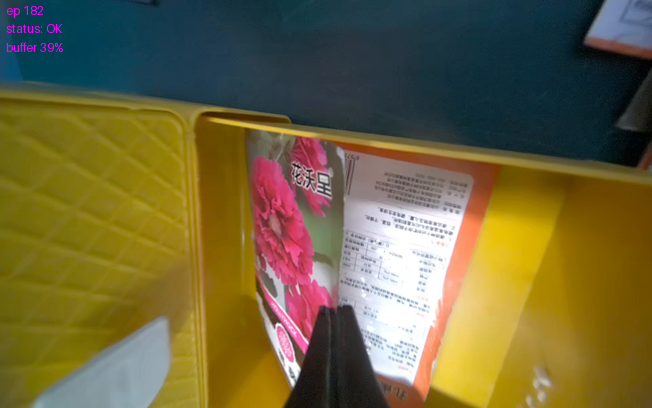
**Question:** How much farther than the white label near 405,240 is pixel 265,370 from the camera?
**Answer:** roughly 5.0 cm

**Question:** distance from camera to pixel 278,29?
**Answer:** roughly 15.1 cm

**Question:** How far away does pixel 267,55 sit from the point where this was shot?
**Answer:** roughly 15.9 cm

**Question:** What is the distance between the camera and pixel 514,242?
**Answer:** roughly 11.5 cm

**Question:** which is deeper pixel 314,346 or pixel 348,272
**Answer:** pixel 348,272

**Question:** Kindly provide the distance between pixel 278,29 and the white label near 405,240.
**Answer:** roughly 14.8 cm

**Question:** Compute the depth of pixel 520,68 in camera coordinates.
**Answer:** roughly 10.3 cm

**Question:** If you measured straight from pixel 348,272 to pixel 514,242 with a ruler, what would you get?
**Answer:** roughly 8.8 cm

